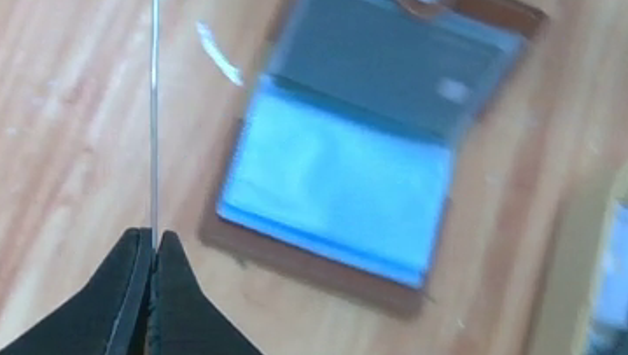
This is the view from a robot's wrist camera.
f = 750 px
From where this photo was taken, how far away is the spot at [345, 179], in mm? roughly 343 mm
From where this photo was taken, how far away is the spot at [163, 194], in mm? roughly 328 mm
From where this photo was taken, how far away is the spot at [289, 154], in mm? roughly 338 mm
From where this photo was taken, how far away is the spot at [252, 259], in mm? roughly 333 mm
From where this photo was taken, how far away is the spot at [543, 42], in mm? roughly 396 mm
